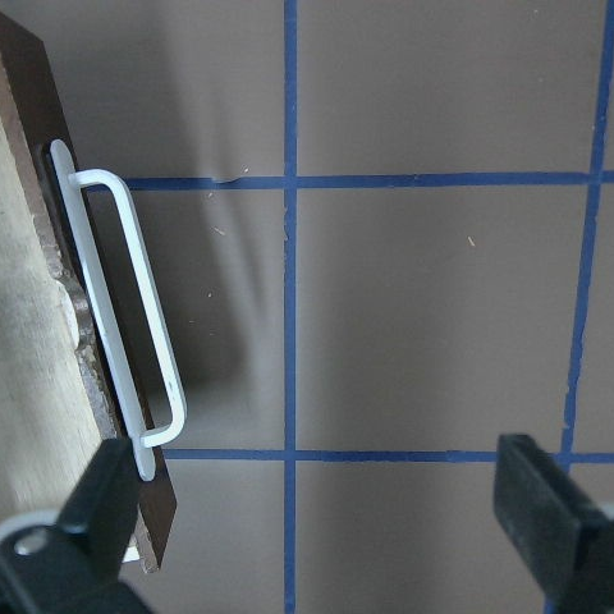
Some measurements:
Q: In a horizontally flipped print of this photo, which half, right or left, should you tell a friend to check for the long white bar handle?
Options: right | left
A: right
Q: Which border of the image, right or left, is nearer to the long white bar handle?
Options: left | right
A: left
